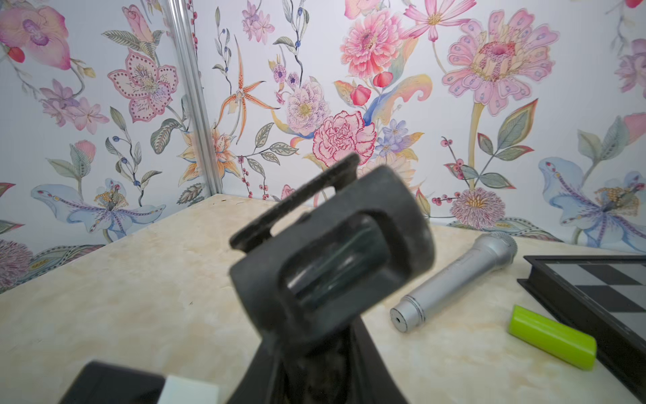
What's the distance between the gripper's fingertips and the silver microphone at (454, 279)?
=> around 270 millimeters
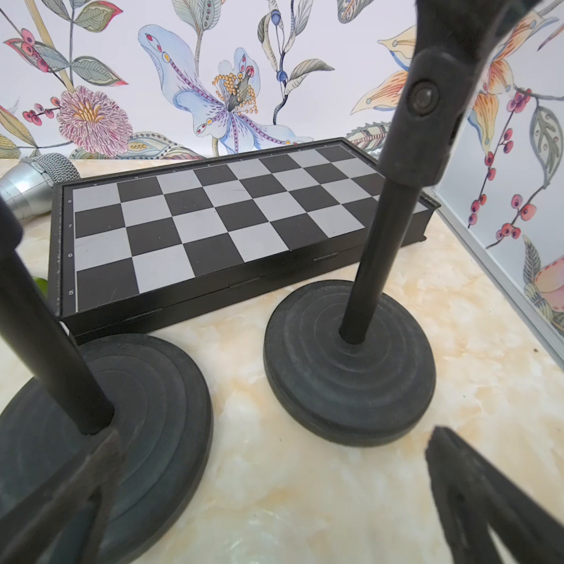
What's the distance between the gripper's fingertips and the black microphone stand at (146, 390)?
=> around 112 millimeters
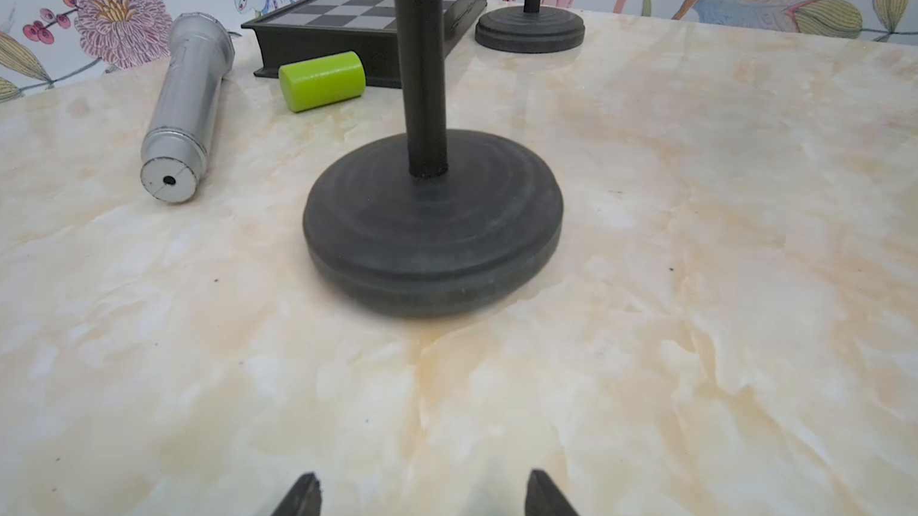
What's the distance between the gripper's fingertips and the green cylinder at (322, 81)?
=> around 283 millimeters
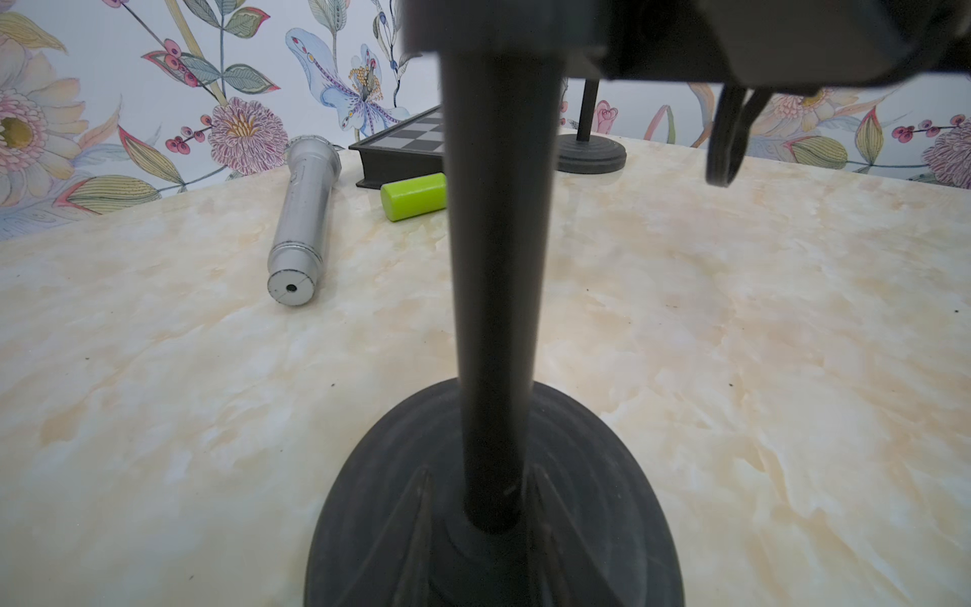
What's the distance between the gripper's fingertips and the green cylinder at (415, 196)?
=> around 252 millimeters
